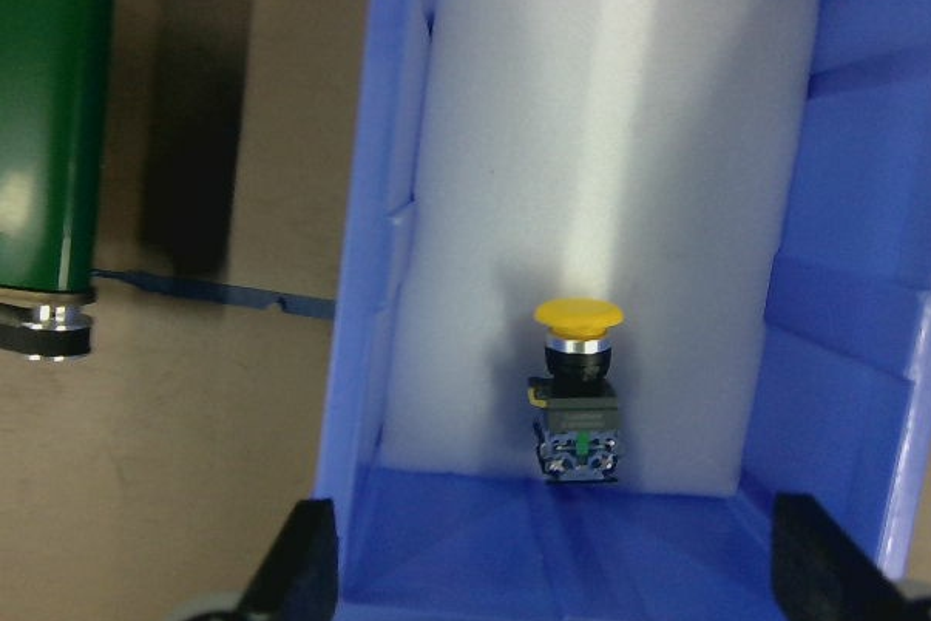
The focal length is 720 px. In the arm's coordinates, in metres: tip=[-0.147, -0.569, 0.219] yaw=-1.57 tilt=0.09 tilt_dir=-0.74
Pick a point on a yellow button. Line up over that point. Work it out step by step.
Yellow button: at (572, 317)
Where the gripper would land: (501, 361)
Offset right in the image ≈ 0.029 m
Offset up in the image ≈ 0.024 m
Image right, in the arm's axes = (cos(yaw), sin(yaw)) = (cos(-1.57), sin(-1.57)) = (0.001, -1.000)
Image up, in the arm's axes = (-sin(yaw), cos(yaw)) = (1.000, 0.001)
Move = offset right × image right + offset up × image up = 0.029 × (0.001, -1.000) + 0.024 × (1.000, 0.001) = (0.024, -0.029) m
Goal = tip + move = (-0.147, -0.569) + (0.024, -0.029) = (-0.123, -0.598) m
Distance to move = √(0.024² + (-0.029)²) = 0.038 m
Already lined up (within 0.02 m)? 0.038 ≥ 0.02, so no
